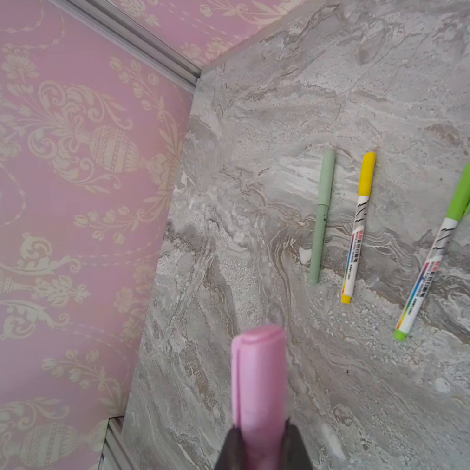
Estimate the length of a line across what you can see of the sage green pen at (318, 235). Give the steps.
True size ~ 13.9 cm
Edges: (313, 283), (329, 150)
Apparent size = sqrt((329 - 313)**2 + (283 - 150)**2) = 134 px
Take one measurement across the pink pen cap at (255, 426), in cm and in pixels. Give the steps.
True size ~ 1.3 cm
Edges: (237, 426), (284, 426)
Apparent size = 284 - 237 = 47 px
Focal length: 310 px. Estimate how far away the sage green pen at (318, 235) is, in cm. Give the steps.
Distance from the camera = focal length * true size / apparent size = 310 * 13.9 / 134 = 32.2 cm
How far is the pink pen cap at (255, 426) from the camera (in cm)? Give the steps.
Distance from the camera = focal length * true size / apparent size = 310 * 1.3 / 47 = 8.6 cm
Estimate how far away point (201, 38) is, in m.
0.60
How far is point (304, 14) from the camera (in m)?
0.43
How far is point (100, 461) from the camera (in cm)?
67.6
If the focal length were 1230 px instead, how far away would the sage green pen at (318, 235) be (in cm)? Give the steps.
Distance from the camera = focal length * true size / apparent size = 1230 * 13.9 / 134 = 127.6 cm
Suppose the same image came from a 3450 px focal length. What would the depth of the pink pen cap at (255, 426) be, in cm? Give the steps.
Distance from the camera = focal length * true size / apparent size = 3450 * 1.3 / 47 = 95.4 cm
